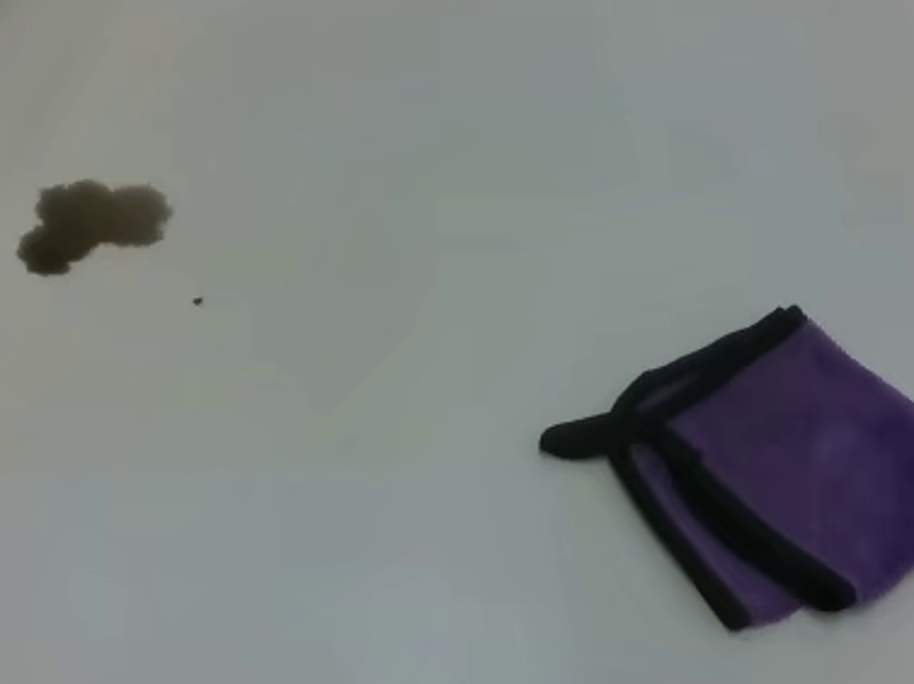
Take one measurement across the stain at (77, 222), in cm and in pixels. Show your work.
Real span ≈ 6.2 cm
Edge pixels: (21, 241), (164, 195)
Span in pixels = sqrt((164 - 21)^2 + (241 - 195)^2) = 150 px
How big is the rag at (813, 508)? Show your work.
Real span ≈ 11.9 cm
Edge pixels: (665, 366), (894, 586)
Span in pixels = sqrt((894 - 665)^2 + (586 - 366)^2) = 318 px
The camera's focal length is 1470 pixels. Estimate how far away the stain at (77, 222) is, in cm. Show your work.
Distance = focal length * real span / span in pixels = 1470 * 6.2 / 150 = 60.8 cm
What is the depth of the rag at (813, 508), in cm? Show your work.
Distance = focal length * real span / span in pixels = 1470 * 11.9 / 318 = 55.0 cm
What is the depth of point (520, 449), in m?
0.56
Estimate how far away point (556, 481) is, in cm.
55.5
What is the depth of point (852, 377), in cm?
57.2
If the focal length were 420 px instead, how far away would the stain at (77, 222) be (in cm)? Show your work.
Distance = focal length * real span / span in pixels = 420 * 6.2 / 150 = 17.4 cm
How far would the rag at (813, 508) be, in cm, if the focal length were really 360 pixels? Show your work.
Distance = focal length * real span / span in pixels = 360 * 11.9 / 318 = 13.5 cm
